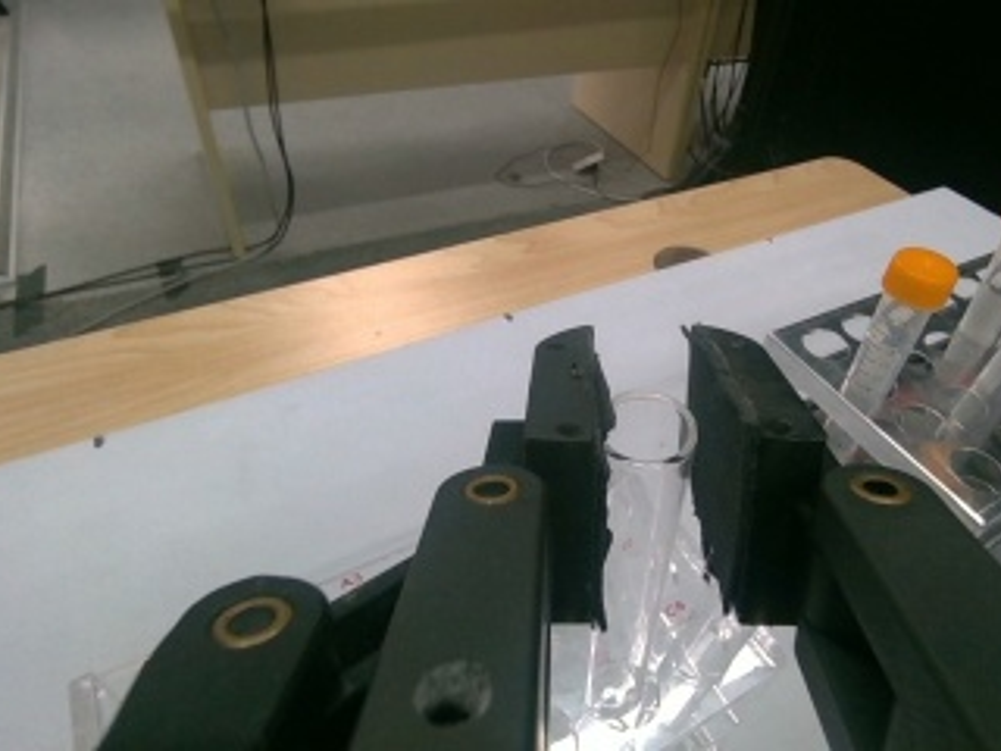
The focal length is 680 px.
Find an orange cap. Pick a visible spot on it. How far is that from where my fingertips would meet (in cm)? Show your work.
Where the fingertips would meet: at (632, 387), depth ≈ 11.2 cm
Orange cap: at (921, 276), depth ≈ 21.4 cm
Ahead = object depth - fingertip depth = 21.4 - 11.2 = 10.2 cm
Right of the fingertips ≈ 10.1 cm
Down from the fingertips ≈ -3.3 cm
Straight-line distance = sqrt(ahead^2 + right^2 + down^2) = sqrt(10.2^2 + 10.1^2 + (-3.3)^2) = 14.7 cm
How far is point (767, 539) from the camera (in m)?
0.081
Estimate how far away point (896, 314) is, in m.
0.225
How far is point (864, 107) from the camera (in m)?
1.270
